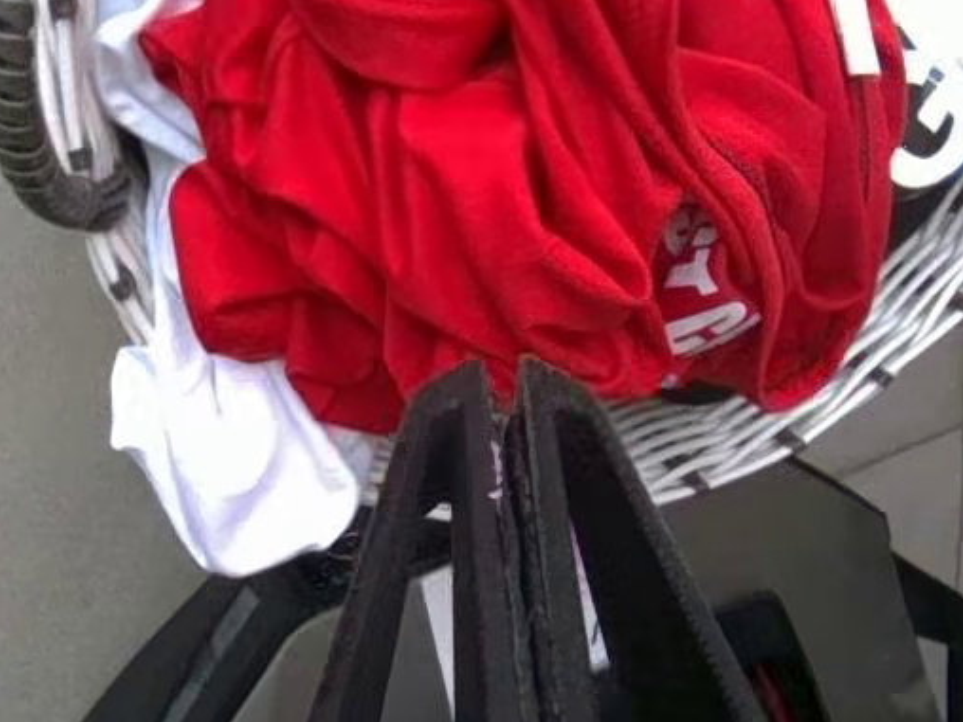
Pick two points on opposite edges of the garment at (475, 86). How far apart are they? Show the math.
True size ≈ 19.3 cm
Edges: (186, 103), (896, 62)
Size in pixels = √((896 - 186)² + (103 - 62)²) = 711 px
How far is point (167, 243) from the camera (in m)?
0.351
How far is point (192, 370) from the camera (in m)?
0.370
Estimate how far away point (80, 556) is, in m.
0.795
